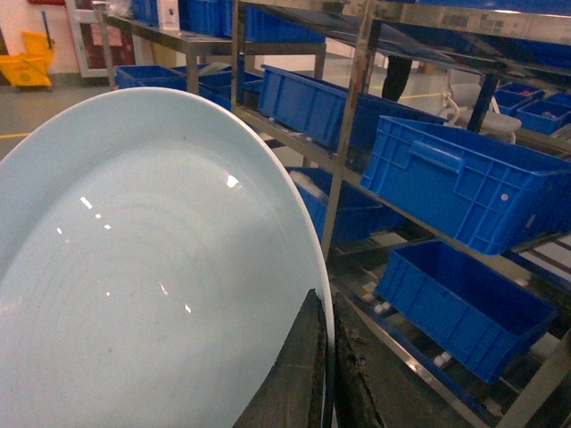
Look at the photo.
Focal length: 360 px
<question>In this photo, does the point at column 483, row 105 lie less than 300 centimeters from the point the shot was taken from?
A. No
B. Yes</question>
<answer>B</answer>
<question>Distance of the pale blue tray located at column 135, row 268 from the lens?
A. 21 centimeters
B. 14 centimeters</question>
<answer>B</answer>
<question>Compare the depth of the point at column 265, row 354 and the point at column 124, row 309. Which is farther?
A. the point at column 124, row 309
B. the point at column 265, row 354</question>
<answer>A</answer>
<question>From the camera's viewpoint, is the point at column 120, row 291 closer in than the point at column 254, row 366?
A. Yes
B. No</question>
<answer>B</answer>
